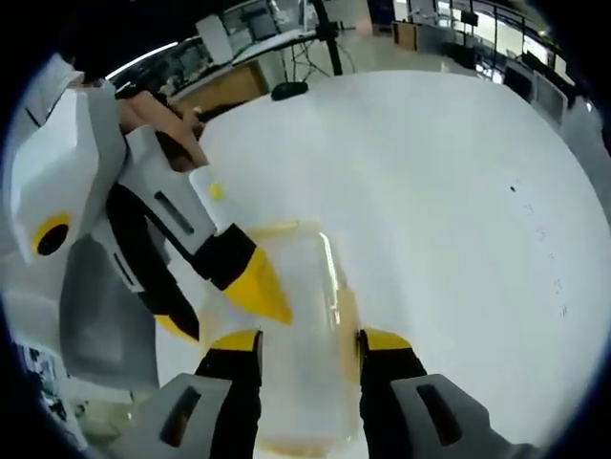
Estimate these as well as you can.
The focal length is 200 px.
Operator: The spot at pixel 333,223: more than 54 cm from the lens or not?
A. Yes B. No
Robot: B.
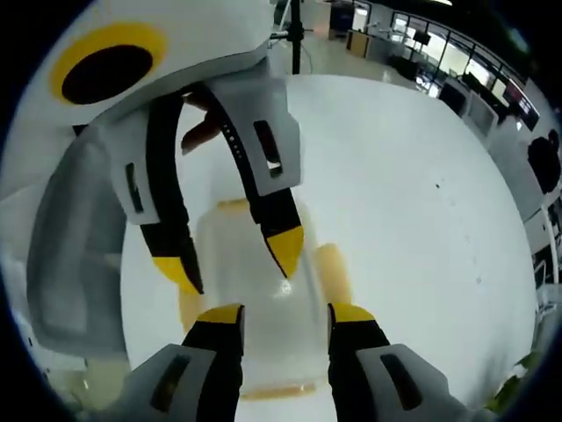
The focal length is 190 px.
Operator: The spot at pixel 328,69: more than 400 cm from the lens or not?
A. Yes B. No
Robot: B.
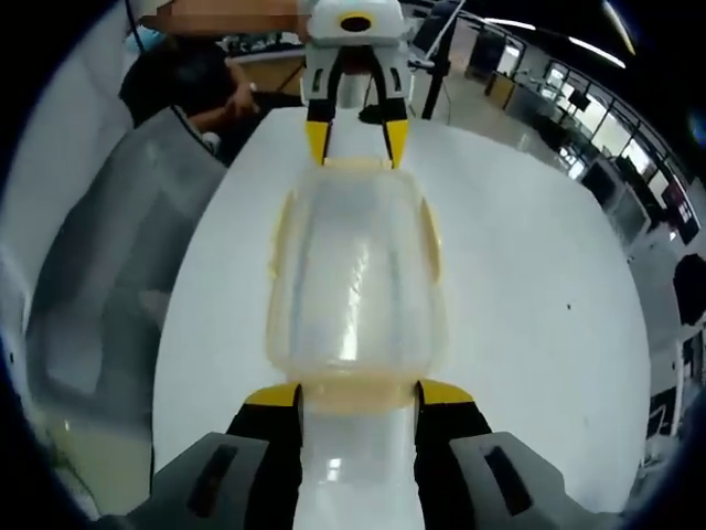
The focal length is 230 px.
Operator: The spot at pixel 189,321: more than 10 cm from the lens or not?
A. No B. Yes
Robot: B.
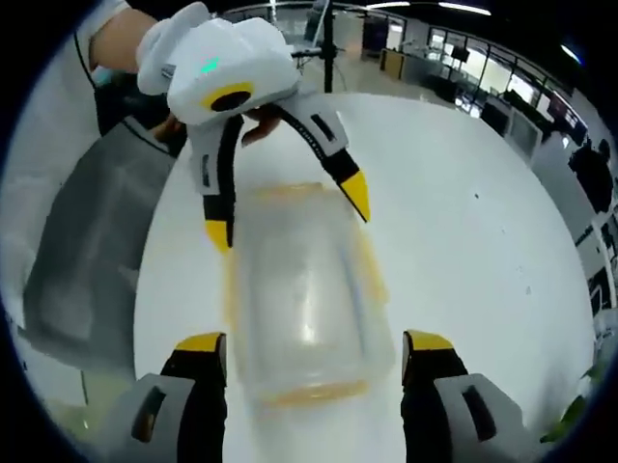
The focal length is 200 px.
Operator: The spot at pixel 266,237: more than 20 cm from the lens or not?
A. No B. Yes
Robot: B.
